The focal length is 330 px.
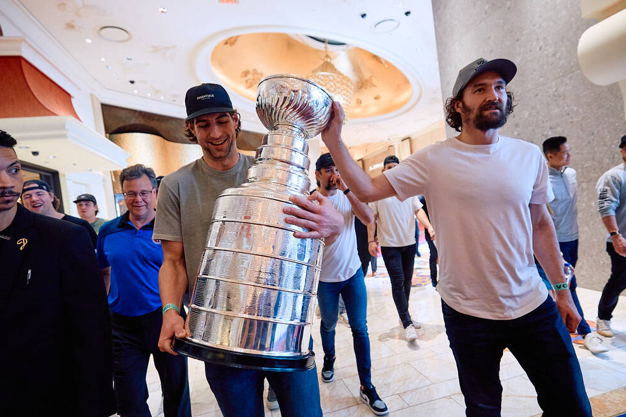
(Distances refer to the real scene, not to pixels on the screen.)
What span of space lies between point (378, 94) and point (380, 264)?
9.07 metres

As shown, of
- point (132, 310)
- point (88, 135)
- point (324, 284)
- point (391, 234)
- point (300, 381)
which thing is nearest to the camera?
point (300, 381)

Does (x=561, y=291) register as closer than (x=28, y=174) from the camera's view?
Yes

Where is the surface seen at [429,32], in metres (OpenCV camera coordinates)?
(3.15, -4.76, 8.93)

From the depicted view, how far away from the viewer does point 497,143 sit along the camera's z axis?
1.58 metres

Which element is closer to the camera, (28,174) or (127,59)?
(28,174)

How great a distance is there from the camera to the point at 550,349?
138 centimetres

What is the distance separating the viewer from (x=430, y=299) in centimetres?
520

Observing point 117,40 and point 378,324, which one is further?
point 117,40

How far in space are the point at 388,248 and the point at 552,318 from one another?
247 cm

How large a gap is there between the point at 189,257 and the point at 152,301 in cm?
100

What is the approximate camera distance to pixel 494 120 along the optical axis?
5.03ft

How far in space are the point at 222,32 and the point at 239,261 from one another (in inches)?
356

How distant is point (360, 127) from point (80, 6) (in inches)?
476

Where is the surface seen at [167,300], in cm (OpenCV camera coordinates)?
(-56, 35, 125)

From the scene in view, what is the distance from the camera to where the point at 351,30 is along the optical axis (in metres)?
8.82

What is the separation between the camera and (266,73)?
489 inches

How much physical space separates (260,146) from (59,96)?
8.82 m

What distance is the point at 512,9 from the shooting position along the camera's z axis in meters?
5.01

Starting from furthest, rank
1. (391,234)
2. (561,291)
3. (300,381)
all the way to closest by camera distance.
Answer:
1. (391,234)
2. (561,291)
3. (300,381)

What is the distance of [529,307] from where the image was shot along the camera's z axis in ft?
4.66

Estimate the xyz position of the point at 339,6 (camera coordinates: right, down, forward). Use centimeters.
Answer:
(61, -462, 760)

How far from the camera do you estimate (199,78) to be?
34.9ft
